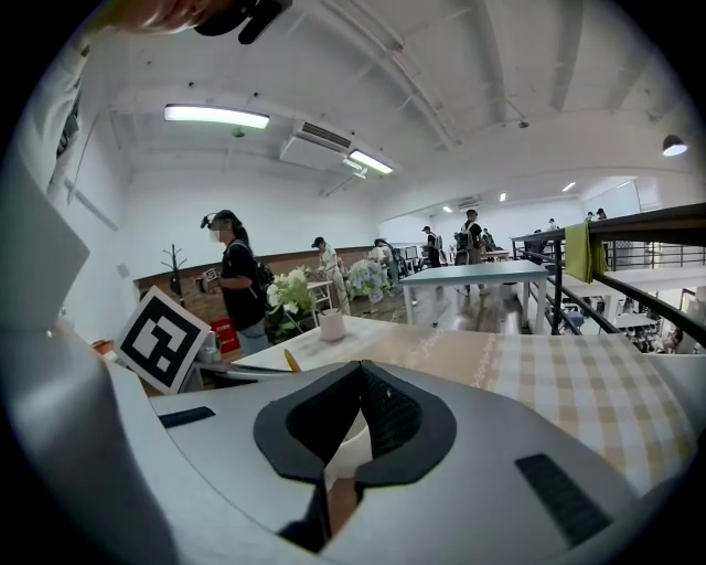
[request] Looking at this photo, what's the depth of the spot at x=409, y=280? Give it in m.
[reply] About 1.505 metres
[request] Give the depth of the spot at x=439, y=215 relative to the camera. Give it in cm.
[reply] About 481.7 centimetres
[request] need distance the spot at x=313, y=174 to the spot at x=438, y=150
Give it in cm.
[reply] About 295.3 centimetres
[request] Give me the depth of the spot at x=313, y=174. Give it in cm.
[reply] About 323.7 centimetres
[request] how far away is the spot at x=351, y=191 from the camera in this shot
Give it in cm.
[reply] About 419.3 centimetres
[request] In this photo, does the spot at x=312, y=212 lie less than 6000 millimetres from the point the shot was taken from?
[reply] Yes
